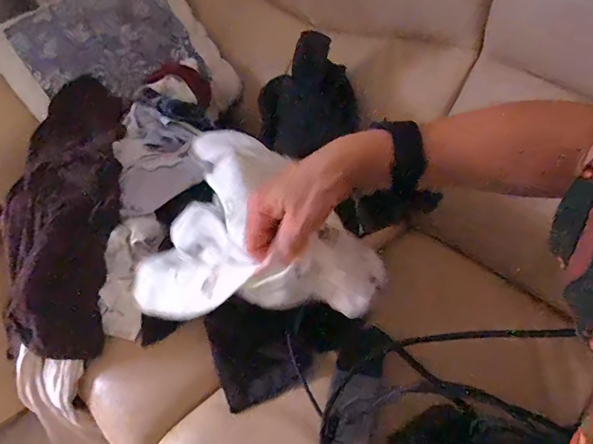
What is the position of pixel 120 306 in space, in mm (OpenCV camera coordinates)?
(-254, 123, 595)

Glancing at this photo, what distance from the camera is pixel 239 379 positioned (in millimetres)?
518

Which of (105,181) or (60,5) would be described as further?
(60,5)

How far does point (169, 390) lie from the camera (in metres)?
0.539

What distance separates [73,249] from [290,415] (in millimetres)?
376

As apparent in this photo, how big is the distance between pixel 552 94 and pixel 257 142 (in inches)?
16.10

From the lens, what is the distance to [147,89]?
2.514 ft

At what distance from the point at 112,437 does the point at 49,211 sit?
0.318m

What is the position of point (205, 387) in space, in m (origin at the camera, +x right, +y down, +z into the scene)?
(-0.117, 0.215, 0.531)

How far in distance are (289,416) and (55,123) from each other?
0.644 meters

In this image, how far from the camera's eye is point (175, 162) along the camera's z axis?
0.651 meters

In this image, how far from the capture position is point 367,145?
1.080 ft

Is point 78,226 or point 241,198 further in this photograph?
point 78,226

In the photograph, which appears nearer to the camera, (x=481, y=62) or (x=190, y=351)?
(x=190, y=351)

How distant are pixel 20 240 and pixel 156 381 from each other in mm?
273

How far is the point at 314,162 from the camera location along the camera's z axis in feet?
1.119

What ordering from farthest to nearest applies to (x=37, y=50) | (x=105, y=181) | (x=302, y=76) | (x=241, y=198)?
(x=37, y=50)
(x=302, y=76)
(x=105, y=181)
(x=241, y=198)

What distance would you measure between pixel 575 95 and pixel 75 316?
2.425 feet

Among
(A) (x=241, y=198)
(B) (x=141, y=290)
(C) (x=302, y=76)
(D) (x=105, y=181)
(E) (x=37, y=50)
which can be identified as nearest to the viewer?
(A) (x=241, y=198)

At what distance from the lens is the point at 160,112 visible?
74.5 centimetres

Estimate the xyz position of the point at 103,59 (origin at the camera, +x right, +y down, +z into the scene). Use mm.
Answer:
(-388, -327, 825)

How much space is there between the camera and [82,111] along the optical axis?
29.47 inches

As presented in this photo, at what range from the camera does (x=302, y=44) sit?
2.105ft
